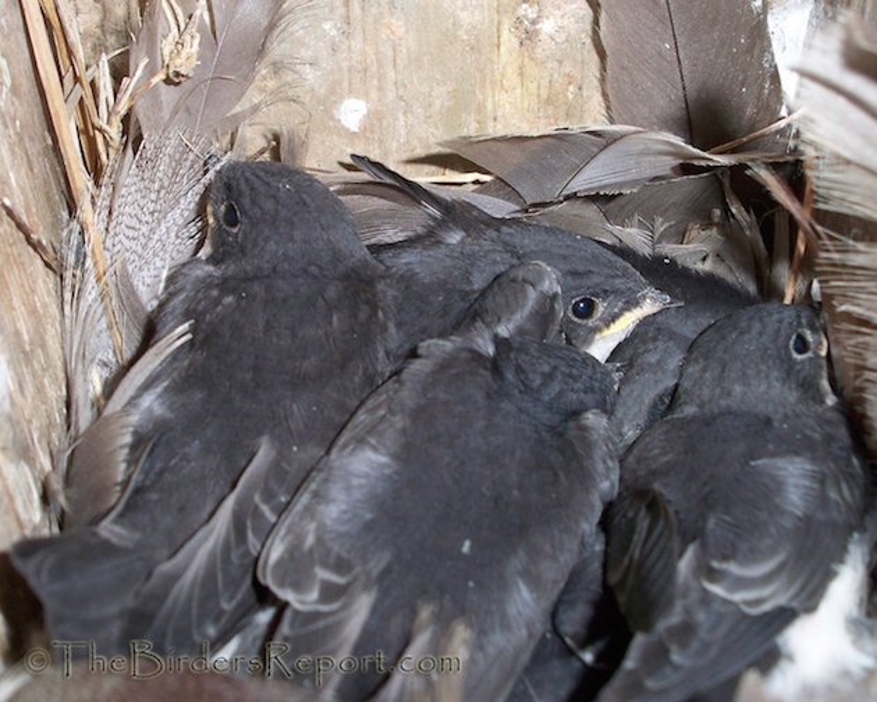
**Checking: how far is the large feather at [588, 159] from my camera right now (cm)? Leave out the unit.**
29.8

